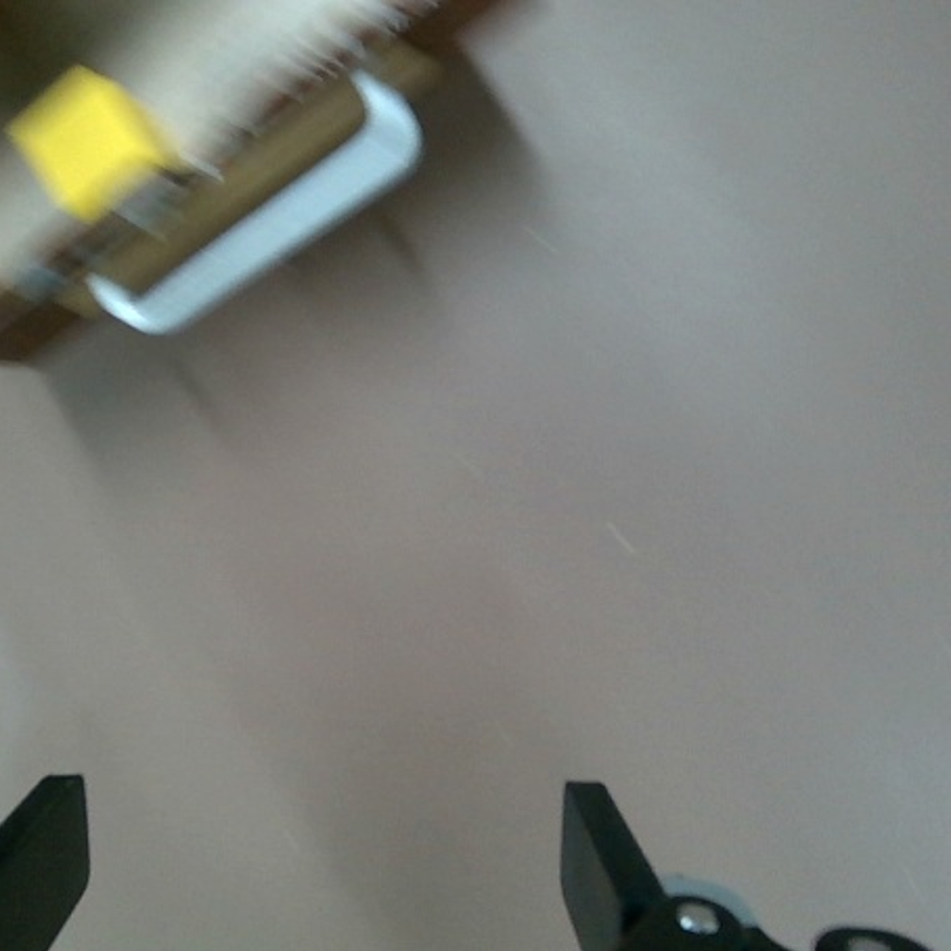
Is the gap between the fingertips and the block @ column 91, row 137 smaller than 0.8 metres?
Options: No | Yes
Yes
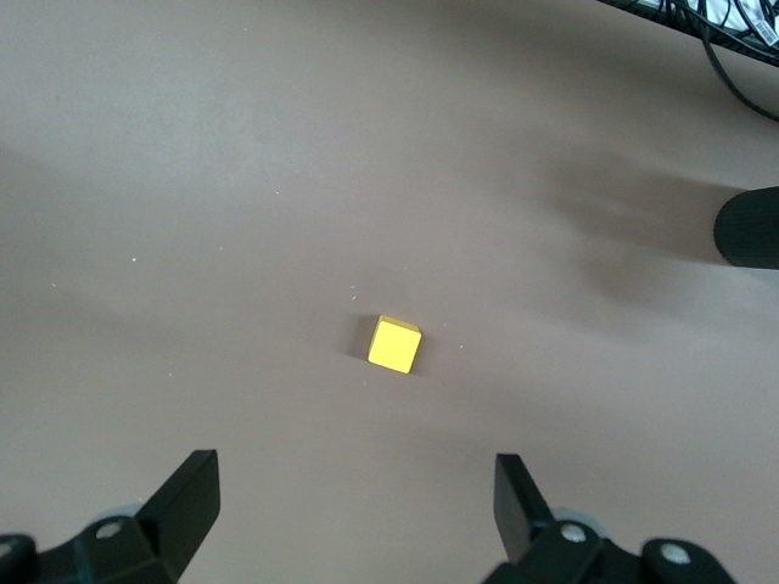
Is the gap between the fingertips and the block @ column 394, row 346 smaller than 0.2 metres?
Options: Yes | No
No
